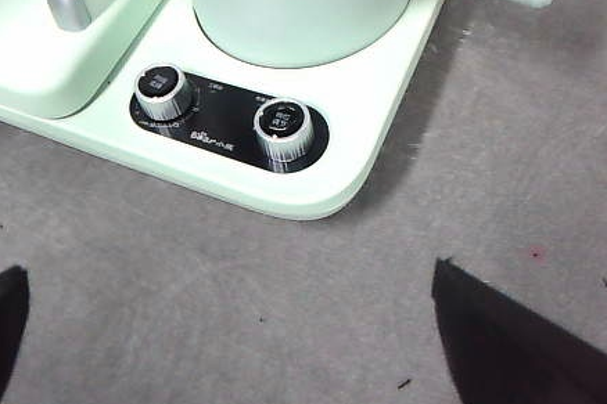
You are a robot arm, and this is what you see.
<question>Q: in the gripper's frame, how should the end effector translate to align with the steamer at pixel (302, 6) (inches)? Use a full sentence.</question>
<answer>To aim the arm at the steamer at pixel (302, 6), jog it 1.6 in to the right and 0.5 in up.</answer>
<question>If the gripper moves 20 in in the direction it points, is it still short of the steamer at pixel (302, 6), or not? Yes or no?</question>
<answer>No.</answer>
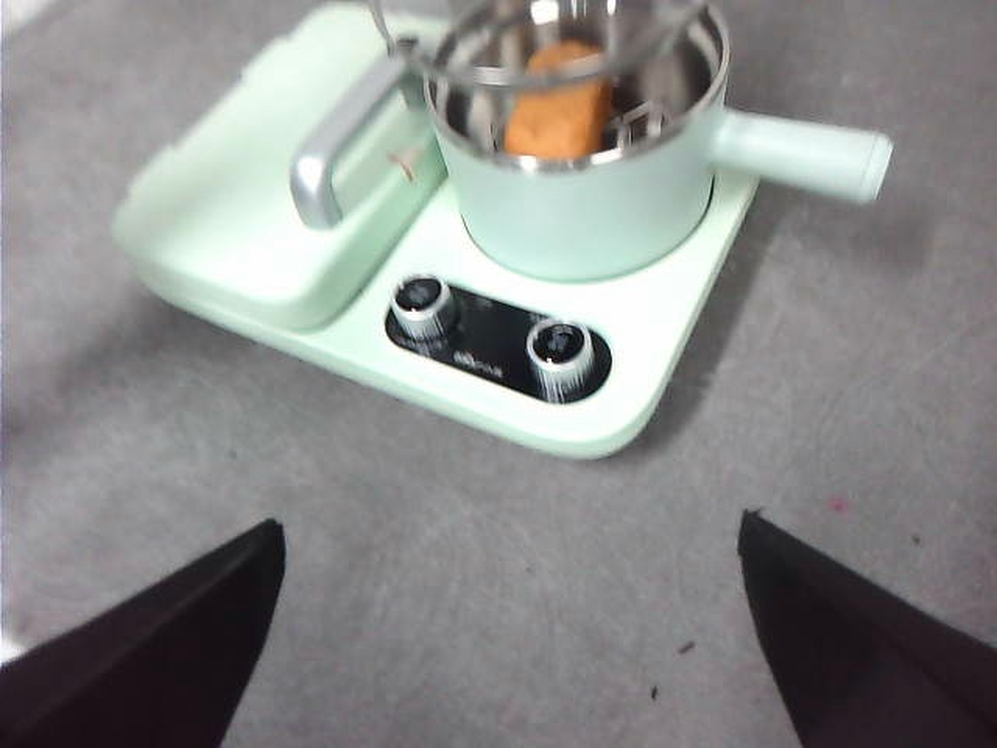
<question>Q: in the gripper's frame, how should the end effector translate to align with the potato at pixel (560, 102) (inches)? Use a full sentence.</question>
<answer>To aim the arm at the potato at pixel (560, 102), jog it 1.0 in to the right and 2.8 in up.</answer>
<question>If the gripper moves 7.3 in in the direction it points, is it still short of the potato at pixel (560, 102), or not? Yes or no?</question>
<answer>Yes.</answer>
